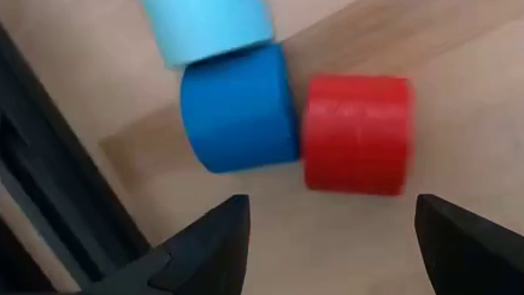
Is the blue block seen at (x=240, y=122) left or right of the gripper, and by how much?
=> Left by 0.025m
What two moves in the plane normal to the approach direction would put the TCP in line with the red cylinder?
=> Right by 0.007m, then up by 0.027m
How far up or down in the gripper frame must the TCP shift to be aligned with the blue block seen at (x=240, y=122)?
=> Up by 0.024m
How much reach is still needed along the approach axis to get level with the blue block seen at (x=240, y=122)?
=> 0.009m
From the tips of the fingers, how far forward along the approach axis is the red cylinder?
=> 0.005m
